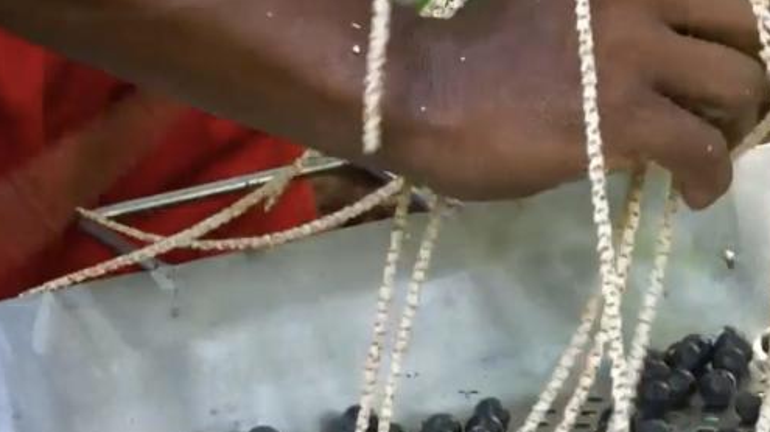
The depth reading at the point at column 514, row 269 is 1.003 m.
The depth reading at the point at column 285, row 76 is 0.830 m.
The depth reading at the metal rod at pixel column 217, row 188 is 0.951 m.
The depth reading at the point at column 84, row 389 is 0.930 m.
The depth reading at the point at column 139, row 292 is 0.941 m.
